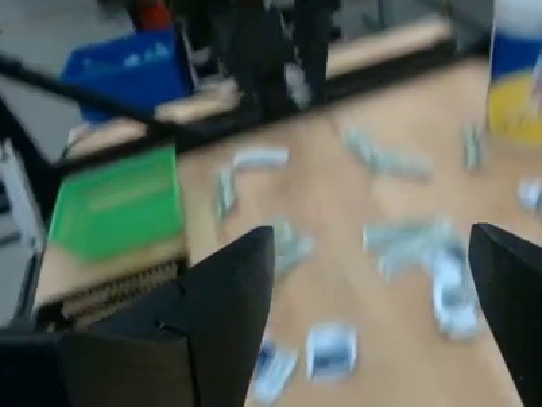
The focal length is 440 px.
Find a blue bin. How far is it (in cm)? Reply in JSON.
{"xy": [124, 68], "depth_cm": 204.3}
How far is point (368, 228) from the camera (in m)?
0.504
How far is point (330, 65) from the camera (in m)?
0.803
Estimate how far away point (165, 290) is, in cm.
7.0
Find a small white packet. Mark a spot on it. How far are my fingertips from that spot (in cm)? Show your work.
Where the fingertips would meet: pixel (371, 241), depth ≈ 10.9 cm
Small white packet: pixel (330, 345), depth ≈ 40.3 cm
Forward = object depth − fingertip depth = 40.3 − 10.9 = 29.4 cm
Right of the fingertips ≈ -0.8 cm
Down from the fingertips ≈ 14.6 cm
Distance = √(forward² + right² + down²) = √(29.4² + (-0.8)² + 14.6²) = 32.8 cm
